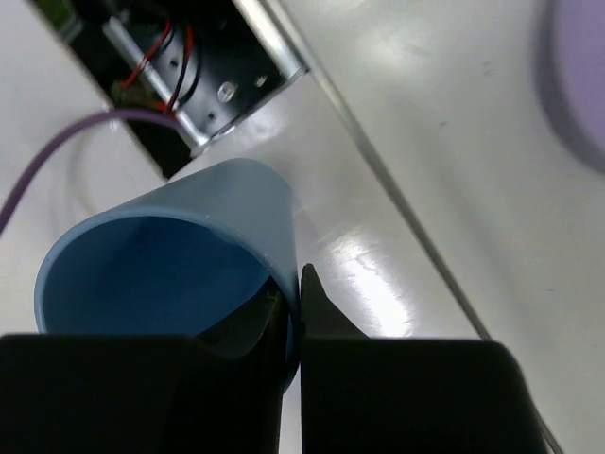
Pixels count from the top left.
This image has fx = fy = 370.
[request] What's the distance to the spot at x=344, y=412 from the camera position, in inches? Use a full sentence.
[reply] In camera coordinates, the spot at x=344, y=412 has a depth of 1.2 inches.
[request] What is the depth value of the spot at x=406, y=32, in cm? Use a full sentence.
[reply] Measured from the camera, the spot at x=406, y=32 is 22.6 centimeters away.
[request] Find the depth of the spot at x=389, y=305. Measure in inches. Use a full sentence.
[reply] Along the camera's viewing axis, the spot at x=389, y=305 is 10.9 inches out.
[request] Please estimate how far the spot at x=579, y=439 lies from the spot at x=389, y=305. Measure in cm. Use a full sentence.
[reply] A straight line from the spot at x=579, y=439 to the spot at x=389, y=305 would be 20.0 centimeters long.
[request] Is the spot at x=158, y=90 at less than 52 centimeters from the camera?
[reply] Yes.
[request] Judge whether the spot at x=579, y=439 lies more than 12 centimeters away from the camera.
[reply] Yes.
